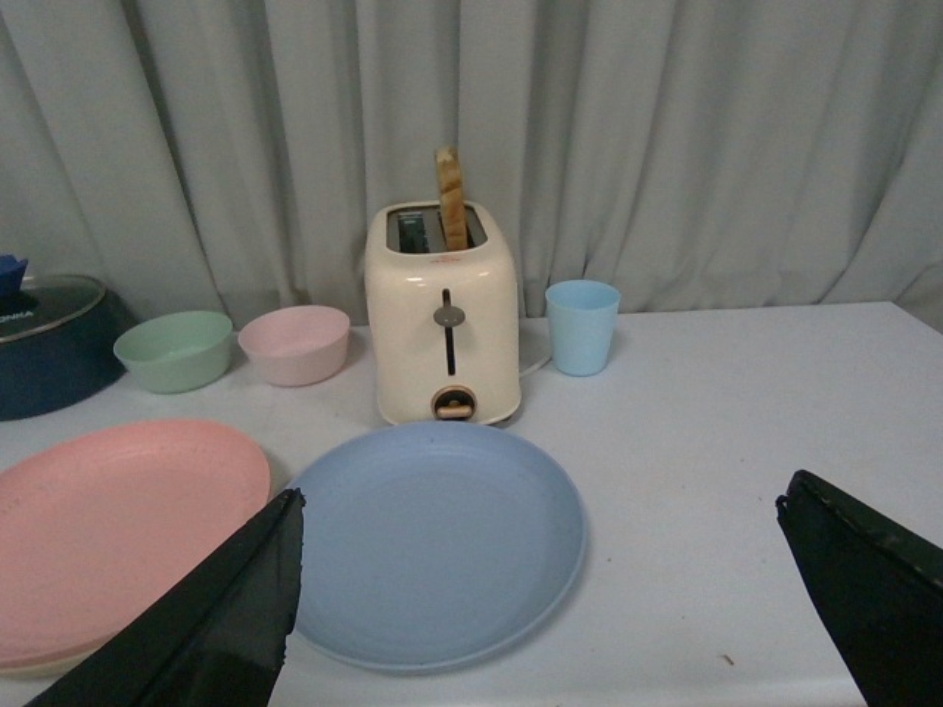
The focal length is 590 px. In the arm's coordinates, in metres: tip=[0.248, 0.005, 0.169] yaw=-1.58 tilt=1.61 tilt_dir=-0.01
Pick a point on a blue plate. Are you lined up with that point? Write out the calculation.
Blue plate: at (426, 538)
Going straight down, the gripper lands: below the picture
Gap right in the picture: about -0.050 m
Gap up in the picture: about 0.247 m
Picture right, in the arm's axes = (cos(yaw), sin(yaw)) = (cos(-1.58), sin(-1.58)) = (-0.009, -1.000)
Picture up, in the arm's axes = (-sin(yaw), cos(yaw)) = (1.000, -0.009)
Move = gap right * picture right + gap up * picture up = -0.050 * (-0.009, -1.000) + 0.247 * (1.000, -0.009) = (0.247, 0.048) m
Goal = tip + move = (0.248, 0.005) + (0.247, 0.048) = (0.495, 0.053) m
Length of the move = sqrt(0.247^2 + 0.048^2) = 0.252 m
Lined up (within 0.02 m)? 0.252 >= 0.02, so no
